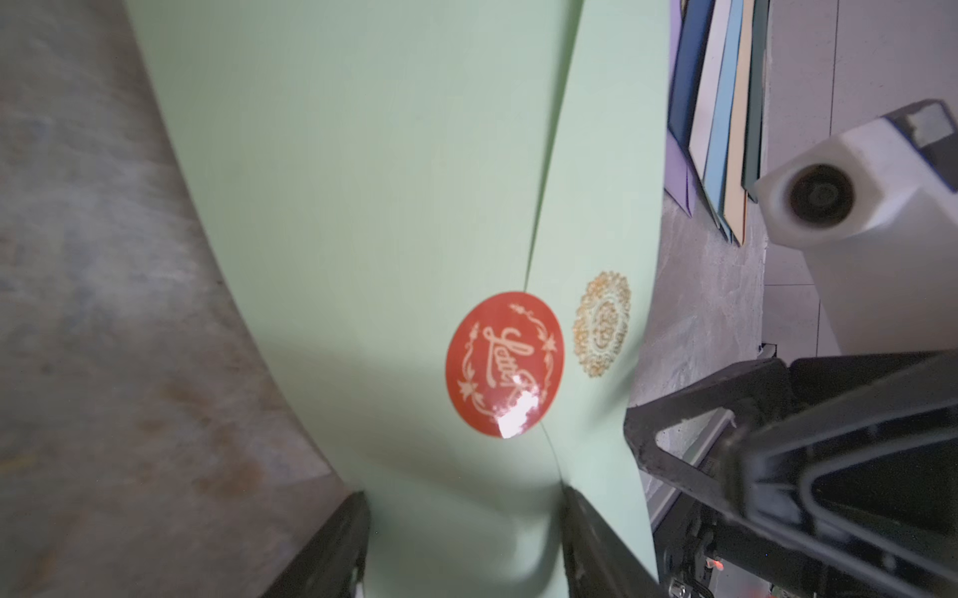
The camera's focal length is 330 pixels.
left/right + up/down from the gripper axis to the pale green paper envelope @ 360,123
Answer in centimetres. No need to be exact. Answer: left: 2 cm, up: 9 cm
